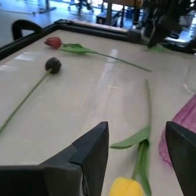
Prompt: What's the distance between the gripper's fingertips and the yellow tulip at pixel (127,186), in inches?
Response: 4.4 inches.

